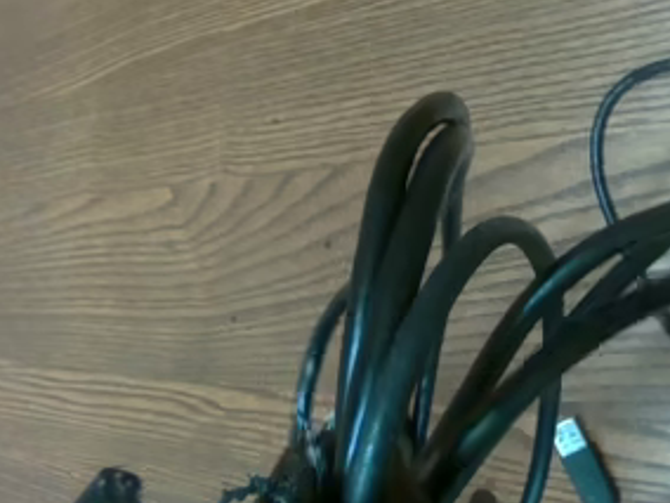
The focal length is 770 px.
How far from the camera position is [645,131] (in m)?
0.305

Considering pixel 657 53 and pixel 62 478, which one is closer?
pixel 657 53

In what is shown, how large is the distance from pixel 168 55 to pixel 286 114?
0.367 ft

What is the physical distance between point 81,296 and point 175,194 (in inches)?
4.77

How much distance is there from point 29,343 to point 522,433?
40.3cm

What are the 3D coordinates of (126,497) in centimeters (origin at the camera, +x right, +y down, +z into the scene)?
(-7.2, 8.5, 27.4)

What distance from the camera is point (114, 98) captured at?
1.719ft

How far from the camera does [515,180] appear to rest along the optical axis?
342 millimetres

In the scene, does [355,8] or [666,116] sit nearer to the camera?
[666,116]

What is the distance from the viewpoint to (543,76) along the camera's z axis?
33.1cm

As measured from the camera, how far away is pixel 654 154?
30.4 cm

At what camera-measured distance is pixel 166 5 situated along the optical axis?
48.9 centimetres

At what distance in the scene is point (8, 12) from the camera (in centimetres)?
61.1

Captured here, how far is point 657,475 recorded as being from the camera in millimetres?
307

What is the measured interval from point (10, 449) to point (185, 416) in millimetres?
212

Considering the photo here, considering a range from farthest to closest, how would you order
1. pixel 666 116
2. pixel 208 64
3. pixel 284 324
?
pixel 208 64, pixel 284 324, pixel 666 116

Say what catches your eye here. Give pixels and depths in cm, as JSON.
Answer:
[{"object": "metal-tipped plug", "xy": [576, 445], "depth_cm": 32.4}]

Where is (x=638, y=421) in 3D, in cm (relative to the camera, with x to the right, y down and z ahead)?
(12.4, 6.9, 31.1)
